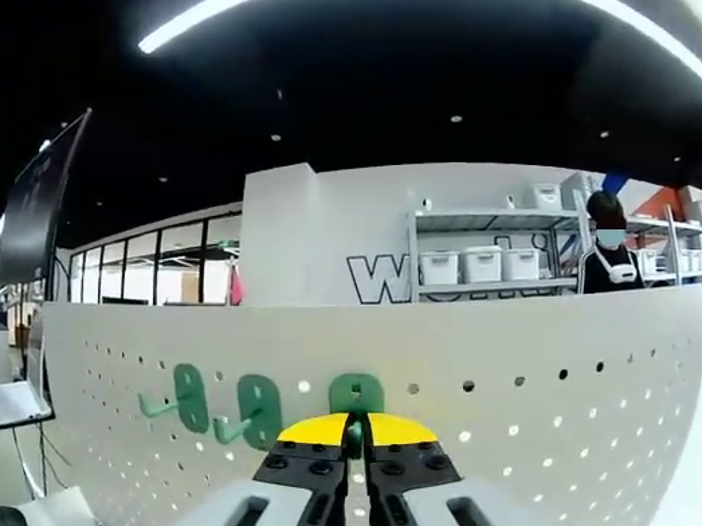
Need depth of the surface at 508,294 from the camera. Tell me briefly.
Looks like 8.0 ft.
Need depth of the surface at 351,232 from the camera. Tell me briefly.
Looks like 8.9 ft.
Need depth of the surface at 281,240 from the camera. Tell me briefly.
Looks like 8.8 ft.
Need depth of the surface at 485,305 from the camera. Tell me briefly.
Looks like 0.4 ft.
